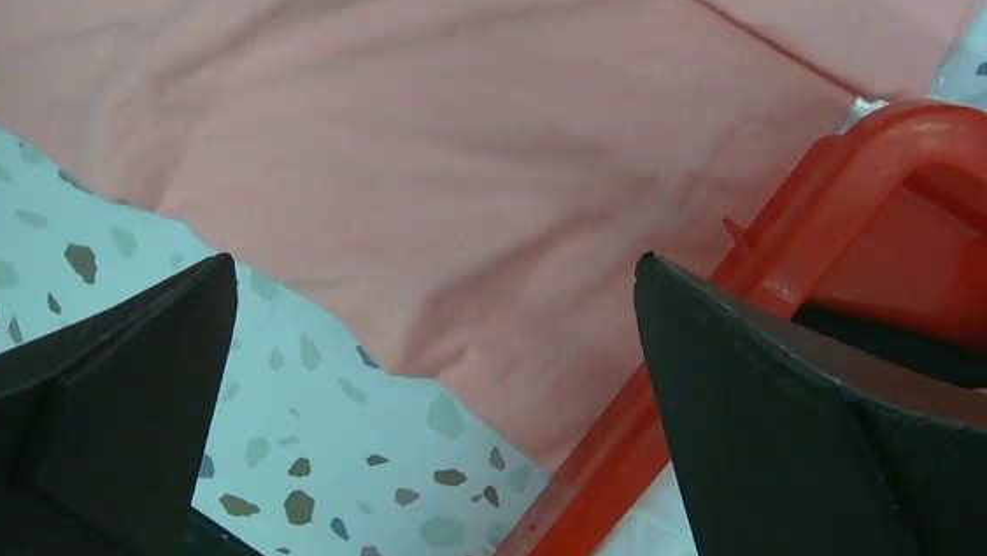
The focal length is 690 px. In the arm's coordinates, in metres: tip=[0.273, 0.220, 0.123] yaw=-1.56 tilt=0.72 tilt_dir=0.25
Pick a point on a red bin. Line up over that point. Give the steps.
Red bin: at (751, 265)
Where the gripper would land: (500, 183)
Error right in the picture ≈ 0.075 m
Error up in the picture ≈ -0.008 m
Picture right, in the arm's axes = (cos(yaw), sin(yaw)) = (cos(-1.56), sin(-1.56)) = (0.011, -1.000)
Picture up, in the arm's axes = (-sin(yaw), cos(yaw)) = (1.000, 0.011)
Move = error right * picture right + error up * picture up = 0.075 * (0.011, -1.000) + (-0.008) * (1.000, 0.011) = (-0.007, -0.075) m
New position = tip + move = (0.273, 0.220) + (-0.007, -0.075) = (0.266, 0.145) m
Distance to move = sqrt((-0.007)^2 + (-0.075)^2) = 0.075 m
Already lined up (within 0.02 m)? 0.075 >= 0.02, so no
